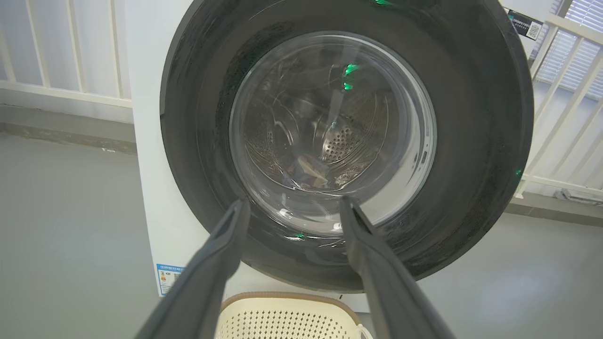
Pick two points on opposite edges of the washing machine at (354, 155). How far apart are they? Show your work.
Actual span ~ 51.6 cm
Endpoints: (138, 155), (527, 155)
Apparent span = 527 - 138 = 389 px
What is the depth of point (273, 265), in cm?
37.8
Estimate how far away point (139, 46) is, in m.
0.29
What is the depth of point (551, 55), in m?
0.84
